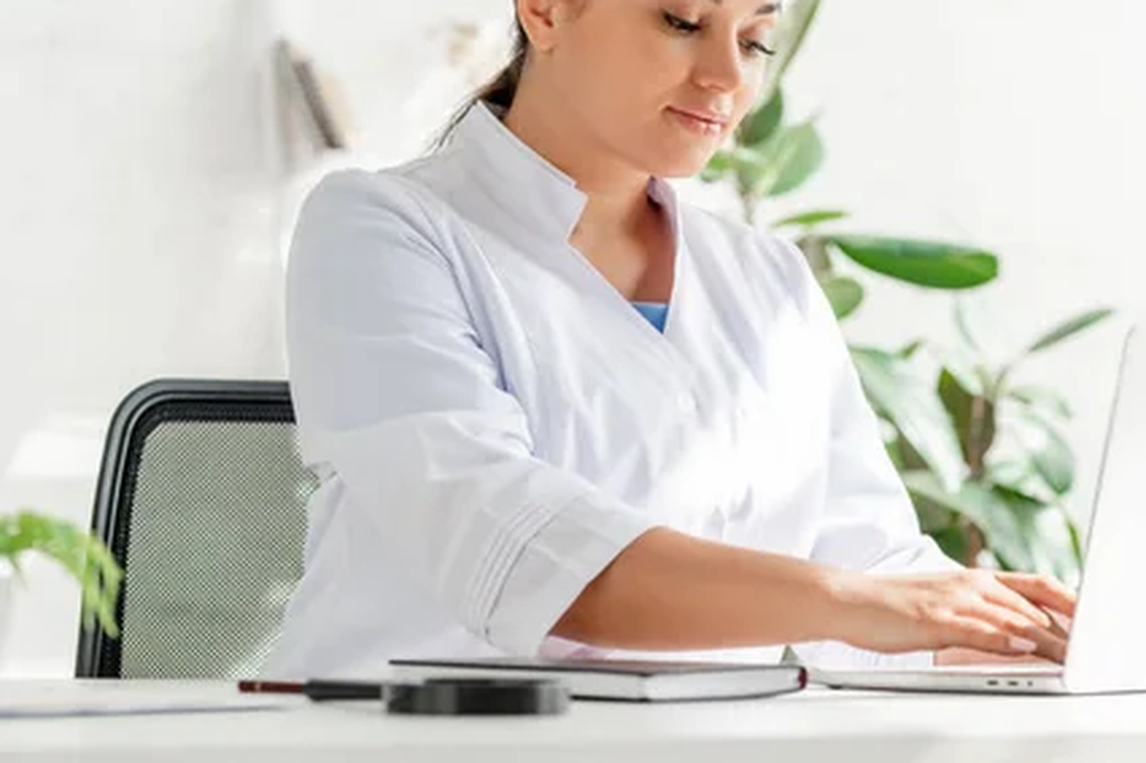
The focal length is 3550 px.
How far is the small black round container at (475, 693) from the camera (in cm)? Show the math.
Endpoints: (382, 695), (567, 697)
True size ~ 8.9 cm
Size in pixels = sqrt((567 - 382)**2 + (697 - 695)**2) = 185 px
Distance from the camera = focal length * true size / size in pixels = 3550 * 8.9 / 185 = 170.8 cm
